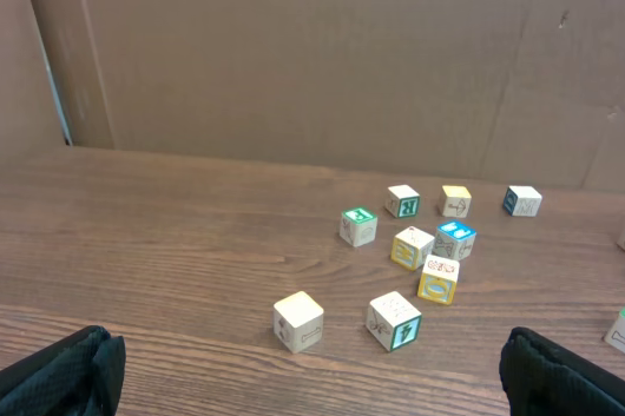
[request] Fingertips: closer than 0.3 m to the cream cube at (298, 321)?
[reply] Yep
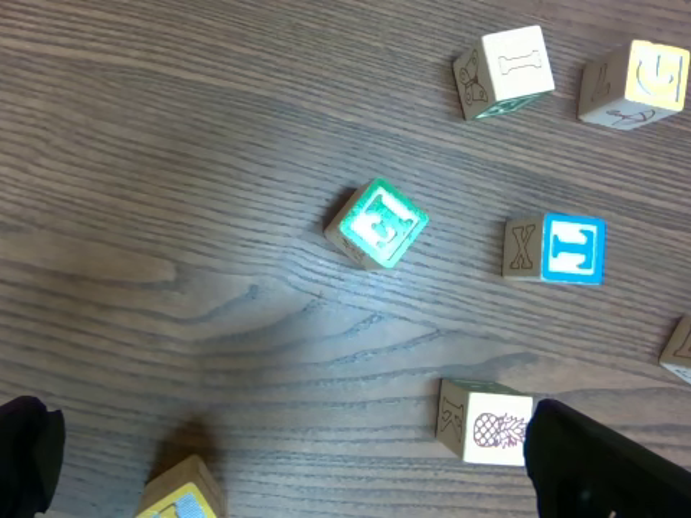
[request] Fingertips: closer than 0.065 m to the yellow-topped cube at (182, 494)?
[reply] Nope
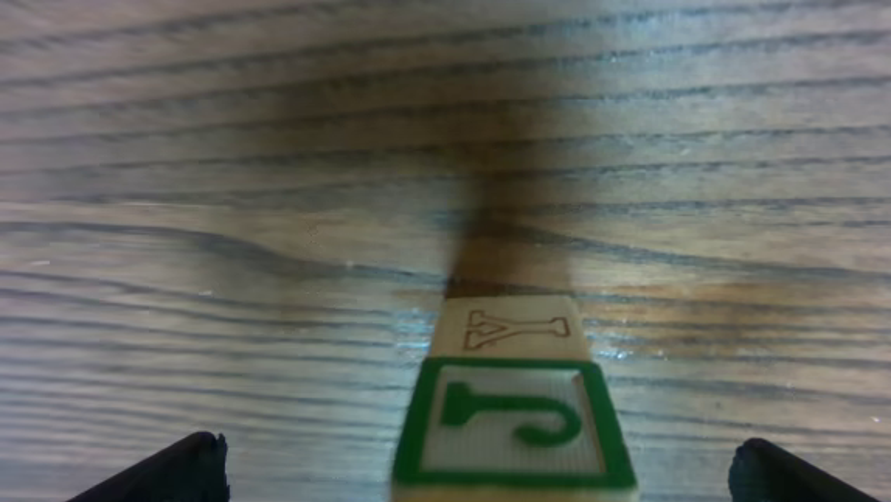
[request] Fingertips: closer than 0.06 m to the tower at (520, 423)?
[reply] Yep
